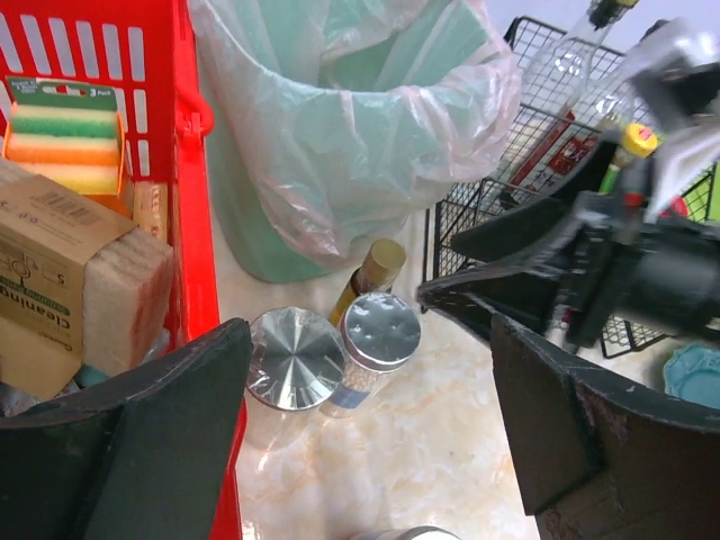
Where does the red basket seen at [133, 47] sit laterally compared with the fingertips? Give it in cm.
17.6cm to the left.
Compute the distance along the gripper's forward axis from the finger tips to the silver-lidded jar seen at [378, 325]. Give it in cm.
8.9cm.
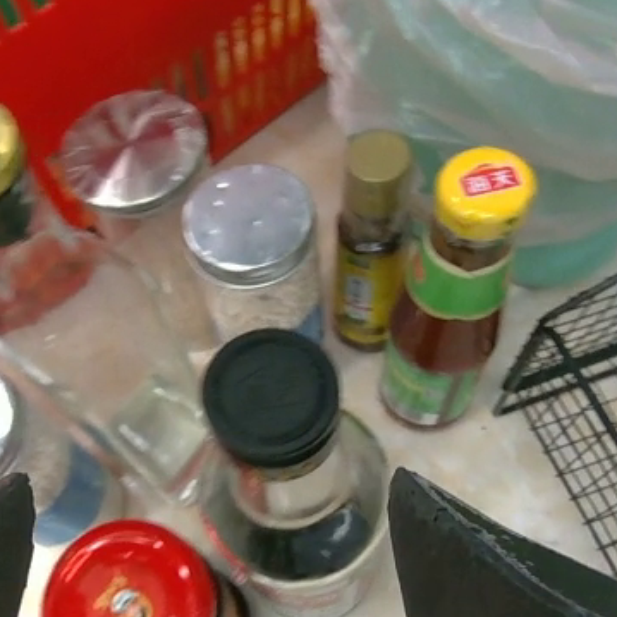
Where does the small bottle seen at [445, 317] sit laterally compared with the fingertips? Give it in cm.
9.4cm to the right.
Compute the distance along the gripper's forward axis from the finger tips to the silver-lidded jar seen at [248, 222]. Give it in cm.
16.1cm.
